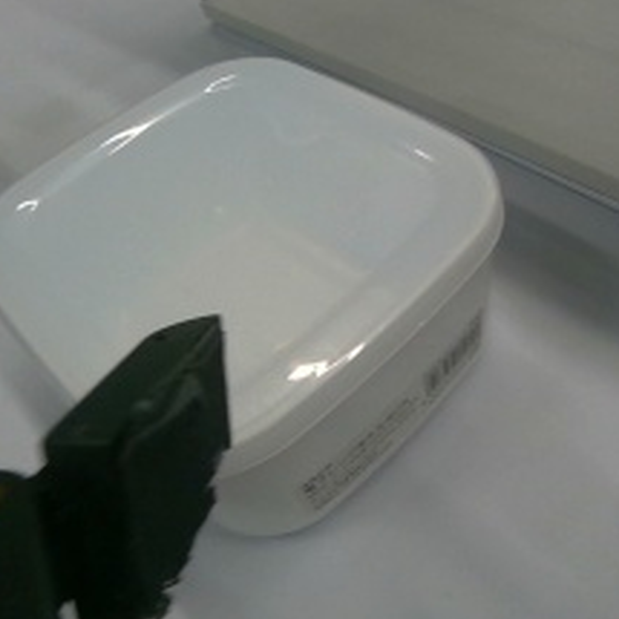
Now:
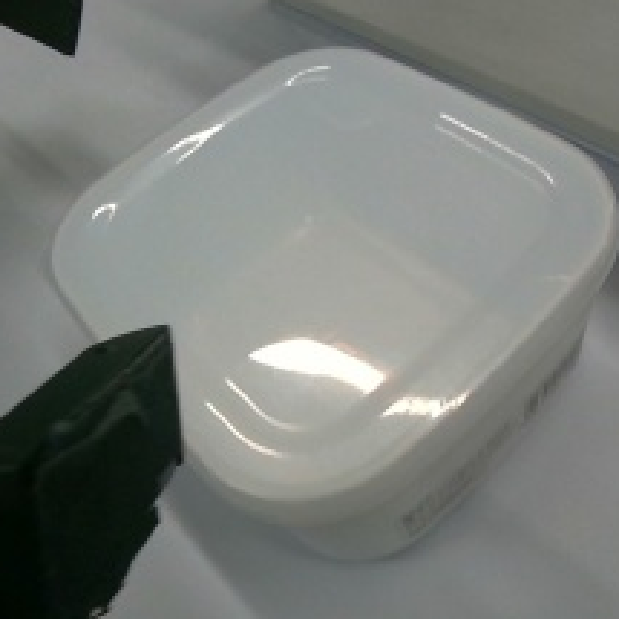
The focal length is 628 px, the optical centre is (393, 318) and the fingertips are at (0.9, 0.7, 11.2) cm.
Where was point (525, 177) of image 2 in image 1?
[415, 166]
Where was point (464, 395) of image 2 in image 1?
[347, 358]
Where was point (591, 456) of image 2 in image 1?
[497, 434]
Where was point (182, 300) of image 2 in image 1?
[110, 299]
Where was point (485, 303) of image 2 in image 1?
[374, 278]
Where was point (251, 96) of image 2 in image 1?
[174, 100]
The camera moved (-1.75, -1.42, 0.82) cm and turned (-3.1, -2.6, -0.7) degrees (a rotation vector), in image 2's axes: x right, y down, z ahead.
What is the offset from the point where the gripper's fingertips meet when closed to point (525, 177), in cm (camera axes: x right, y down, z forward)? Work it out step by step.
Match in image 1: (415, 166)
Lens distortion: small
Corrected for the turn = (415, 166) rotated by (3.1, 2.6, 0.7) degrees = (446, 130)
Shift in x = 446 - 525 = -79 px
Pixels from centre = 446 - 393 = 53 px
Depth = (focal length · move right - pixels from centre · move ahead) / shift = (628 · (-1.75) - 53 · 0.82) / (-79) = (-1099 - 43.46) / (-79) = -1142.46 / (-79) = 14.5 cm
Right of the camera = (x - centre x) · depth / focal length = (525 - 393) · 14.5 / 628 = 3.0 cm
Down from the camera = (y - centre y) · depth / focal length = (177 - 318) · 14.5 / 628 = -3.3 cm
Offset = (right, down, depth) - fingertips = (3.0, -3.3, 14.5) - (0.9, 0.7, 11.2) = (2.1, -4.0, 3.3) cm
Would closing now pinch that exact spot? no
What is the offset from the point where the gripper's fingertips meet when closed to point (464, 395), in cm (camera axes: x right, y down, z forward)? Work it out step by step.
Match in image 1: (347, 358)
Lens distortion: small
Corrected for the turn = (347, 358) rotated by (3.1, 2.6, 0.7) degrees = (375, 324)
Shift in x = 375 - 464 = -89 px
Pixels from centre = 375 - 393 = -18 px
Depth = (focal length · move right - pixels from centre · move ahead) / shift = (628 · (-1.75) - (-18) · 0.82) / (-89) = (-1099 - (-14.76)) / (-89) = -1084.24 / (-89) = 12.2 cm
Right of the camera = (x - centre x) · depth / focal length = (464 - 393) · 12.2 / 628 = 1.4 cm
Down from the camera = (y - centre y) · depth / focal length = (395 - 318) · 12.2 / 628 = 1.5 cm
Offset = (right, down, depth) - fingertips = (1.4, 1.5, 12.2) - (0.9, 0.7, 11.2) = (0.5, 0.8, 1.0) cm
Would closing now pinch that exact spot? maybe
